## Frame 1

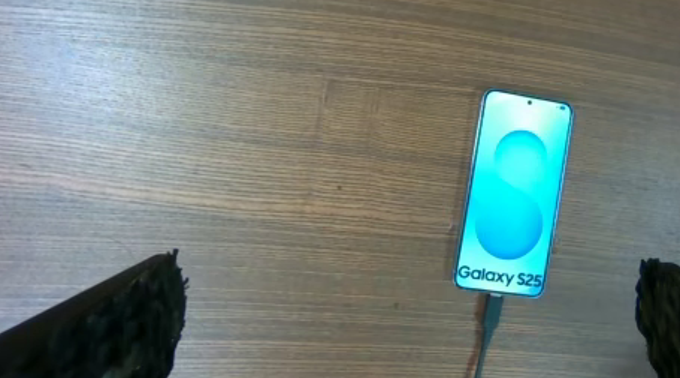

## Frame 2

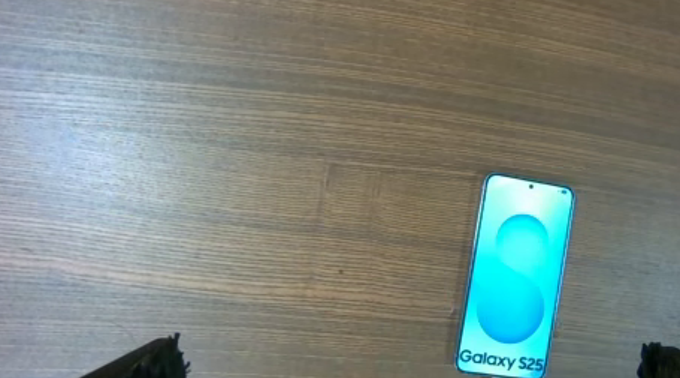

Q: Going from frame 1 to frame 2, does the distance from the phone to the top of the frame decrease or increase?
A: increase
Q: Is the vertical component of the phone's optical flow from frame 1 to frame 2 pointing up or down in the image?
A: down
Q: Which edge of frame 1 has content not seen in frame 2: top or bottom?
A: bottom
